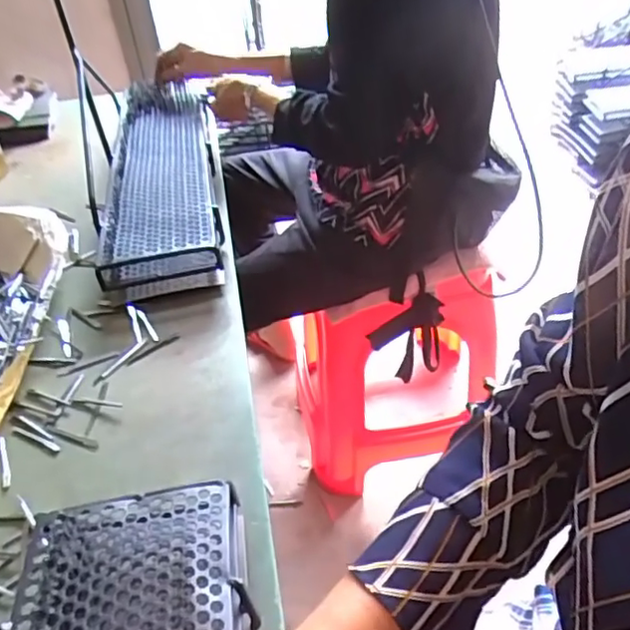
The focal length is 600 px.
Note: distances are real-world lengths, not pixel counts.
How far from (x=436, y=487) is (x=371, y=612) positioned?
8.0cm

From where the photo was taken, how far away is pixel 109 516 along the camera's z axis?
44.1 centimetres

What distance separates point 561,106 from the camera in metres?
2.31

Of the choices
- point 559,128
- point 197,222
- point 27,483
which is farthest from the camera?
point 559,128

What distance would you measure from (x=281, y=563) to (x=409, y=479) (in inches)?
11.47

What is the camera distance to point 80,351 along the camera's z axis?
706mm

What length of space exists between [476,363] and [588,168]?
1456mm

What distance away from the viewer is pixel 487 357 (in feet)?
3.62

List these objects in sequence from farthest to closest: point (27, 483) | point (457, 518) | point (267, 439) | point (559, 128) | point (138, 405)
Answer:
1. point (559, 128)
2. point (267, 439)
3. point (138, 405)
4. point (27, 483)
5. point (457, 518)

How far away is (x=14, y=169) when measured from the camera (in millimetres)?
1162

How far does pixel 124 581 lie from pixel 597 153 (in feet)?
7.39

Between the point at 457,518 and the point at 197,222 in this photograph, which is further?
the point at 197,222

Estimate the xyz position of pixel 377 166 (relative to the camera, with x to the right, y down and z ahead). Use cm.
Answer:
(8.7, -20.7, 84.4)

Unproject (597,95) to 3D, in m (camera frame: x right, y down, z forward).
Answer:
(1.022, -0.795, 2.186)

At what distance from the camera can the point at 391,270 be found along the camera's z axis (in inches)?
37.45

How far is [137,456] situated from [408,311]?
0.55 metres

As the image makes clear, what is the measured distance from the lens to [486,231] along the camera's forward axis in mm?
977

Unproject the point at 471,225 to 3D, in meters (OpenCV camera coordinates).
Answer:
(0.245, -0.140, 0.949)

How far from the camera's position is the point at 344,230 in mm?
896

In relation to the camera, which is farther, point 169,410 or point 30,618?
point 169,410

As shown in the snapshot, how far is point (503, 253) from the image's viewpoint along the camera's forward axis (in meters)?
1.01

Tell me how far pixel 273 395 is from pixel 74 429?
0.86m

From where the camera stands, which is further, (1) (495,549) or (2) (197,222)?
(2) (197,222)
